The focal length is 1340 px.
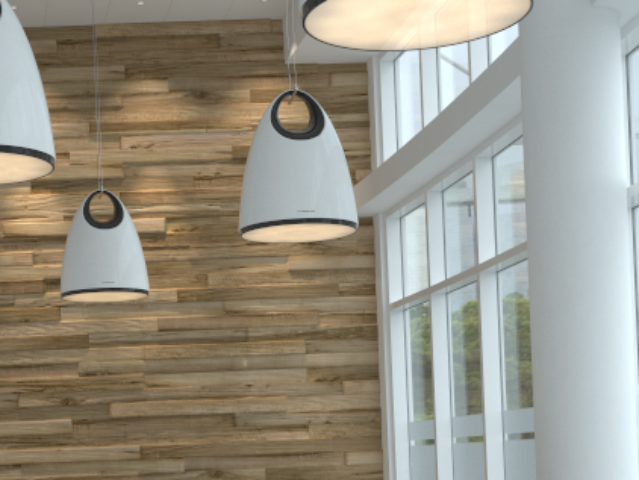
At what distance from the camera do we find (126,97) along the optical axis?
16.4 metres

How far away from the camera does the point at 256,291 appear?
16.2 metres

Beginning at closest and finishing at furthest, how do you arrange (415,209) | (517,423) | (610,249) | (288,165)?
1. (610,249)
2. (288,165)
3. (517,423)
4. (415,209)

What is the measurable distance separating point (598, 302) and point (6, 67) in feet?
13.4

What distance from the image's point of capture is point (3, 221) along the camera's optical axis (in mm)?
16016

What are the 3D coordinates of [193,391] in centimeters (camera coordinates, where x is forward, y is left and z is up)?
(1594, 150, -179)

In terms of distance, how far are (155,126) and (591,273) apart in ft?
27.7

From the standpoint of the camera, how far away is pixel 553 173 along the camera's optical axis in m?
9.12

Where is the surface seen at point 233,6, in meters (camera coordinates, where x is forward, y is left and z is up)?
(16.23, 1.02, 2.67)

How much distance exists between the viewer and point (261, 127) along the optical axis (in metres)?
10.00

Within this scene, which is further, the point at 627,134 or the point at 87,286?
the point at 87,286

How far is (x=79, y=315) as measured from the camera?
15.9 meters

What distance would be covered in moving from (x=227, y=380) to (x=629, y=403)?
25.5 ft

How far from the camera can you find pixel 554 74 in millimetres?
9192

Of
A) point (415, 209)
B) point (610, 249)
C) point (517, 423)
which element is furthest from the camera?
point (415, 209)

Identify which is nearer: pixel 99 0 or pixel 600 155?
pixel 600 155

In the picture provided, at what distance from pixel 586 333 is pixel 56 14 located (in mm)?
9212

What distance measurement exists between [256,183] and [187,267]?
6.51 m

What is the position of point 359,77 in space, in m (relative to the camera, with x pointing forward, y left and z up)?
(16.73, -0.46, 1.91)

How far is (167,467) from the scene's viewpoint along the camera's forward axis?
1575 cm

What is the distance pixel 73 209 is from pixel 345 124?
342 cm

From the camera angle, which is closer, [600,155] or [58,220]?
[600,155]

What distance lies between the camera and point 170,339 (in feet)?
52.5
